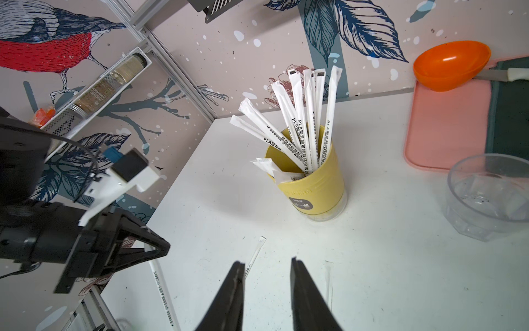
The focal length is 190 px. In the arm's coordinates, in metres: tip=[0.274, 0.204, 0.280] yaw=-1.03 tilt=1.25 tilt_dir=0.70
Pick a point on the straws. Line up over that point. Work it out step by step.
Straws: pixel (299, 120)
Where the gripper would land: (346, 321)
Offset right in the image: about 0.017 m (as if seen from straight overhead; perspective puts the point's pixel left of the landing spot)
Offset up in the image: about 0.224 m
Image right, in the arm's axes = (cos(yaw), sin(yaw)) = (cos(-1.03), sin(-1.03)) = (0.515, -0.857)
Image up, in the arm's axes = (-sin(yaw), cos(yaw)) = (0.857, 0.515)
Move = offset right * image right + offset up * image up = 0.017 * (0.515, -0.857) + 0.224 * (0.857, 0.515) = (0.201, 0.101) m
New position = tip + move = (0.274, 0.204) + (0.201, 0.101) = (0.475, 0.305) m
Distance to move = sqrt(0.201^2 + 0.101^2) = 0.225 m
Lined up before the move (within 0.02 m)? 0.225 >= 0.02, so no
